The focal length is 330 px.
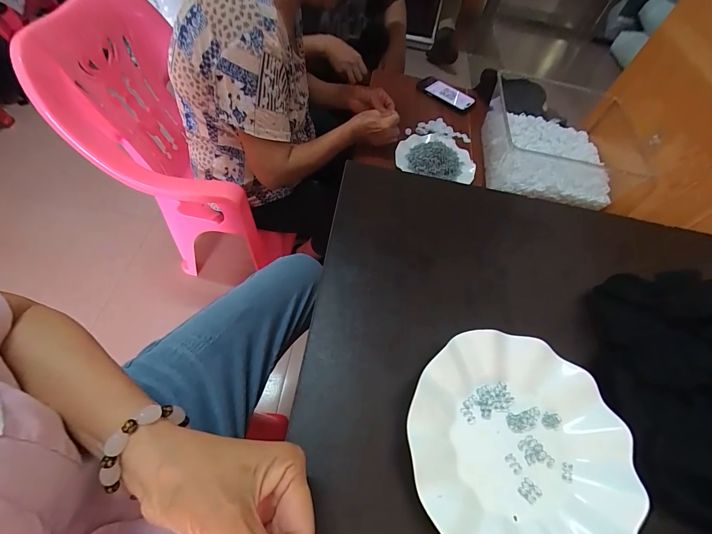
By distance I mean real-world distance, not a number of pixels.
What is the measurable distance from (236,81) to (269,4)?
0.12 m

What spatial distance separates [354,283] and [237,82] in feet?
1.37

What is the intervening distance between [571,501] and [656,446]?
9.4cm

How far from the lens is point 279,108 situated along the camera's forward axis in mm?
581

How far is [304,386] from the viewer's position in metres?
0.29

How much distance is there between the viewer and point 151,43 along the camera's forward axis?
2.581 ft

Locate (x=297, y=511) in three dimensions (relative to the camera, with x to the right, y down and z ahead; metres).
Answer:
(-0.034, 0.139, 0.189)

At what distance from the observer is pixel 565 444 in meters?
0.28

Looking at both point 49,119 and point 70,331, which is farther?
point 49,119

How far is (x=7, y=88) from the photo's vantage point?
1.30m

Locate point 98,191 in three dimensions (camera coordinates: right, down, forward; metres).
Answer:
(-1.127, -0.329, 1.449)

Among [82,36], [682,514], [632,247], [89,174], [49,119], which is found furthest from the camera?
[89,174]

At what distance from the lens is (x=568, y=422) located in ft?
0.95

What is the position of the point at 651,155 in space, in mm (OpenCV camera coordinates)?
(591, -224, 664)

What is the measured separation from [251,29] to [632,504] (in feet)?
2.30

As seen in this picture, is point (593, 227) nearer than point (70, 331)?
No

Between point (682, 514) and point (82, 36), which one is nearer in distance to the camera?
point (682, 514)

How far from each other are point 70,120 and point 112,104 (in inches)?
5.86

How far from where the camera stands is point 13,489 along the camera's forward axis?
0.555ft

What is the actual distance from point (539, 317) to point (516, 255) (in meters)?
0.08

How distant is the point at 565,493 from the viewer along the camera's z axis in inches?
10.38

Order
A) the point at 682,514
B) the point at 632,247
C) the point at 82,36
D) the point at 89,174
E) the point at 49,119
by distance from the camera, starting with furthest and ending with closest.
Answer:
the point at 89,174 > the point at 82,36 > the point at 49,119 > the point at 632,247 > the point at 682,514

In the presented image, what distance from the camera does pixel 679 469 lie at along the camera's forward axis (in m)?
0.27
